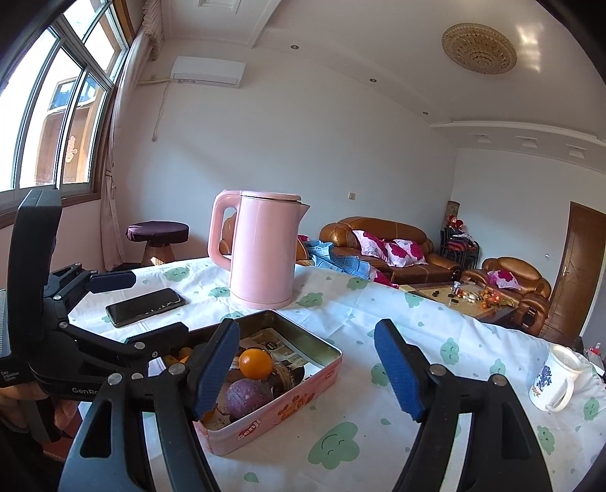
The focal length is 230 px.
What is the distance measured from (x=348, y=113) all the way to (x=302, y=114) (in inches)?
26.62

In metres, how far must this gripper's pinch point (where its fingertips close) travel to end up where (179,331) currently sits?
0.095

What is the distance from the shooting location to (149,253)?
5.600 feet

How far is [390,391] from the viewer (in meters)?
0.268

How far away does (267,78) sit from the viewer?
2045 millimetres

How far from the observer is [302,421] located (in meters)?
0.213

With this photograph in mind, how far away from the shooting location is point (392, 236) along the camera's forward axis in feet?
9.962

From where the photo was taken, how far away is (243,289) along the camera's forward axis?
0.452m

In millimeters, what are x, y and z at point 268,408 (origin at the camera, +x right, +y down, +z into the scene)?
(-35, 138, 184)

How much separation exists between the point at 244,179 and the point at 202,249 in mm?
888

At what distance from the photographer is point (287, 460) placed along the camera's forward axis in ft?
0.524

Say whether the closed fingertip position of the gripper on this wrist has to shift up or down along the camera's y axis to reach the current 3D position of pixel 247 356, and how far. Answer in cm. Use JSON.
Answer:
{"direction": "down", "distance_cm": 6.5}

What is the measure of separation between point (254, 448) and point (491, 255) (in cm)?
453.5

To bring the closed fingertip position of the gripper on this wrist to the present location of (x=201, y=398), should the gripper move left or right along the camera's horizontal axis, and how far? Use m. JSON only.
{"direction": "left", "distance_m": 0.039}

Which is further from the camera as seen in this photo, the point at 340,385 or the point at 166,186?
the point at 166,186

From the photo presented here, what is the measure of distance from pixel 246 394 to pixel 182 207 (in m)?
2.430

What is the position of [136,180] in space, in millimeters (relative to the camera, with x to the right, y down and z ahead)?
(-1762, -835, 1840)

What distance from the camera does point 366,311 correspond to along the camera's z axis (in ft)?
1.520

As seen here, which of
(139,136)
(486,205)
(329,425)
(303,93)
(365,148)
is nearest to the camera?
(329,425)

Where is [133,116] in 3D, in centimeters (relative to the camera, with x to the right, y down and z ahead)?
(-181.9, -152.3, 157.9)

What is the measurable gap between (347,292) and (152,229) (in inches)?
73.85

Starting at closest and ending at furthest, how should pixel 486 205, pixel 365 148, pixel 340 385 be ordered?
pixel 340 385 → pixel 365 148 → pixel 486 205

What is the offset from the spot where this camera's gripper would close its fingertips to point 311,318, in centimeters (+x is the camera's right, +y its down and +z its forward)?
(1.0, 7.5, 31.1)

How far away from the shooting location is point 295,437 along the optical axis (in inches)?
7.45

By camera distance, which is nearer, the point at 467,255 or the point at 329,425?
the point at 329,425

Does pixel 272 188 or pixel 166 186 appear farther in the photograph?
pixel 272 188

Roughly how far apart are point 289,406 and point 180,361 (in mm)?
144
